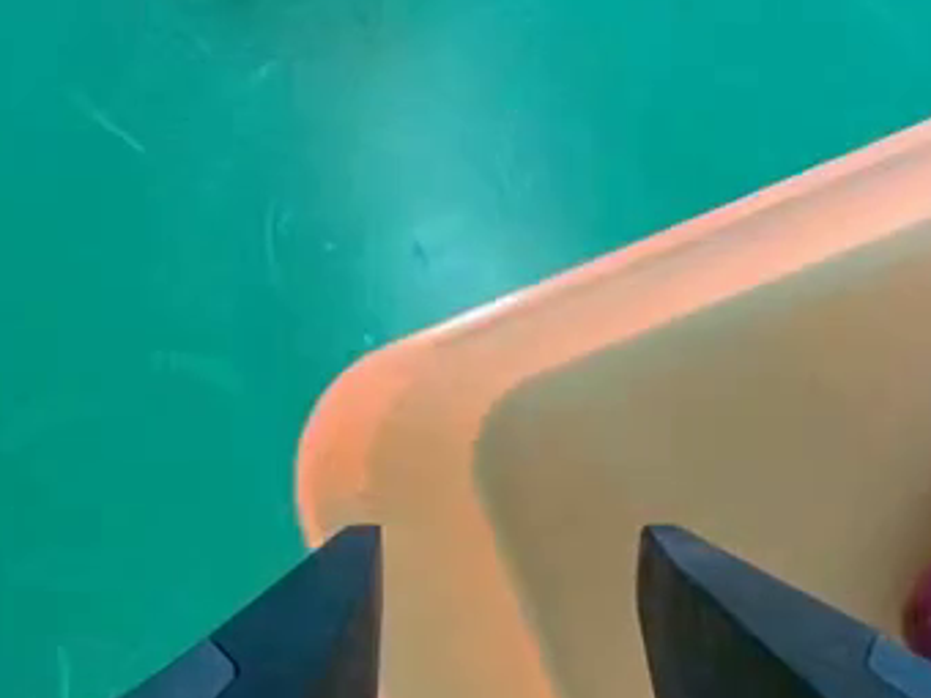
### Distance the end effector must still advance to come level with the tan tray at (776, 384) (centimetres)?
approximately 6.2 centimetres

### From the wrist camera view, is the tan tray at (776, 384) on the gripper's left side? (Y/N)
N

